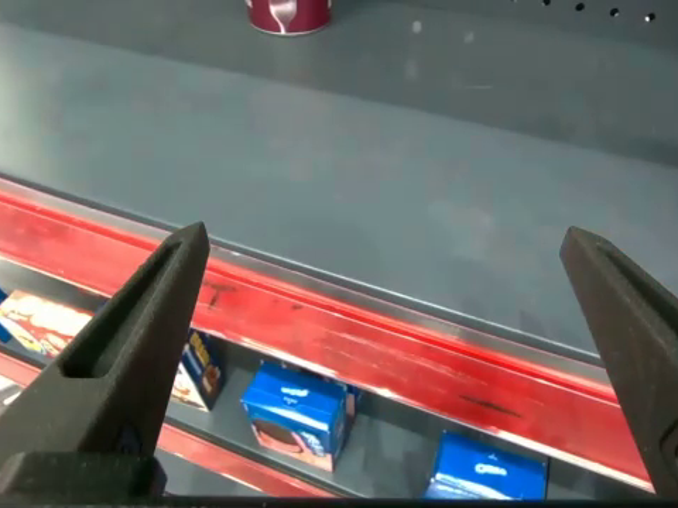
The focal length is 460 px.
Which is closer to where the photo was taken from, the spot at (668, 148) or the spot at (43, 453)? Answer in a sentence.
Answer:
Weighing the spot at (668, 148) against the spot at (43, 453) for camera distance, the nearer is the spot at (43, 453).
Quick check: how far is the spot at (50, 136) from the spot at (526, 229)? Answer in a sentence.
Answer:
From the spot at (50, 136) to the spot at (526, 229) it is 25.6 cm.
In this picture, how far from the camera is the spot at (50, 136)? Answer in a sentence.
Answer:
Measured from the camera, the spot at (50, 136) is 26.0 cm away.
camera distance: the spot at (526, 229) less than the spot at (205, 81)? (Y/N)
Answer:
Y
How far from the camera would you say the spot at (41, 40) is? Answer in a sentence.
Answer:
Looking through the camera, the spot at (41, 40) is about 32.2 cm away.
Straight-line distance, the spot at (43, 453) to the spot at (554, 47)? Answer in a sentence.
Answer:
Measured in 3D, the distance from the spot at (43, 453) to the spot at (554, 47) is 35.9 cm.
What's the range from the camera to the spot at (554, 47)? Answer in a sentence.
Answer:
The depth of the spot at (554, 47) is 31.7 cm.
